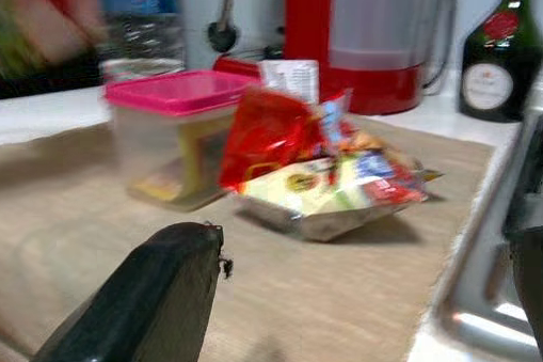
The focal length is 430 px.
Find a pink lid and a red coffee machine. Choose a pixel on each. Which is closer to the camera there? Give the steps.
Pink lid: pixel (180, 96), depth ≈ 22.5 cm
Red coffee machine: pixel (363, 0), depth ≈ 43.8 cm
Depths: 22.5 < 43.8
Closer to the camera: pink lid
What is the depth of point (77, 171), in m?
0.279
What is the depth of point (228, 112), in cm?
24.4
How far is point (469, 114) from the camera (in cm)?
51.4
